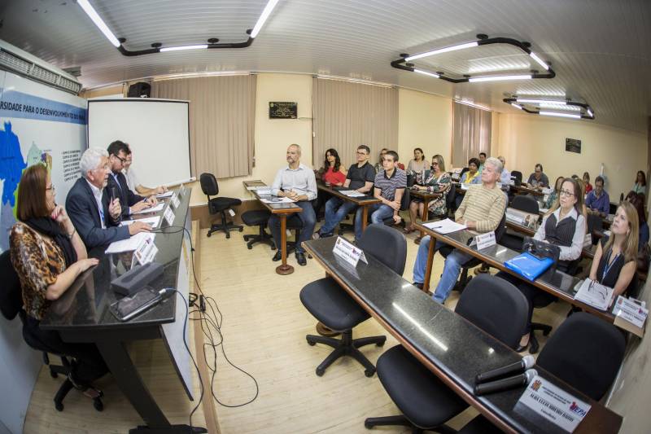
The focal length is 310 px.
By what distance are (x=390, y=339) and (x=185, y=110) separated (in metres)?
4.57

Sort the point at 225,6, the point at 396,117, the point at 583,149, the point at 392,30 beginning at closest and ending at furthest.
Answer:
the point at 225,6, the point at 392,30, the point at 396,117, the point at 583,149

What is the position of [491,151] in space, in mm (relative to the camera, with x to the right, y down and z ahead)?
(5695, -2239, 10625)

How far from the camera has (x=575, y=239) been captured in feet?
8.68

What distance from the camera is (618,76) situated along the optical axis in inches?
145

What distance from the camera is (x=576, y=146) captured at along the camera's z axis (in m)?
9.00

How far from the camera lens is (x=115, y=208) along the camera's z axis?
2549 millimetres

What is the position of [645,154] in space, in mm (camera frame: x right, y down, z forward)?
(7817, -1530, 7543)

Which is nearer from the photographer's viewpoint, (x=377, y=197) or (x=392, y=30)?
(x=392, y=30)

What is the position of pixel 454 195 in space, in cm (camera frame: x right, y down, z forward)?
(257, -44, 616)

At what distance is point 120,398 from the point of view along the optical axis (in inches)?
75.9

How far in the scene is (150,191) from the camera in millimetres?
3998

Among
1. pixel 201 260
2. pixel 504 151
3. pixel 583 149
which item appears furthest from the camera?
pixel 504 151

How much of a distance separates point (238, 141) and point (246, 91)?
0.89m

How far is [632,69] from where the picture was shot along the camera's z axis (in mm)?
3367

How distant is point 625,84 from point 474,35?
238 cm

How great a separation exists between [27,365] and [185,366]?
1.01 m

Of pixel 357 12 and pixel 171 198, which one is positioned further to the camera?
pixel 171 198

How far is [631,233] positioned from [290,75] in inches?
214

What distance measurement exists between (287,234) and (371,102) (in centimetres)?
360

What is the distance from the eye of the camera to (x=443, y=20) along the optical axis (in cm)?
290

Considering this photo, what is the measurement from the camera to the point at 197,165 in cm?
536

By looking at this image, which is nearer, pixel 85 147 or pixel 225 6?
pixel 225 6
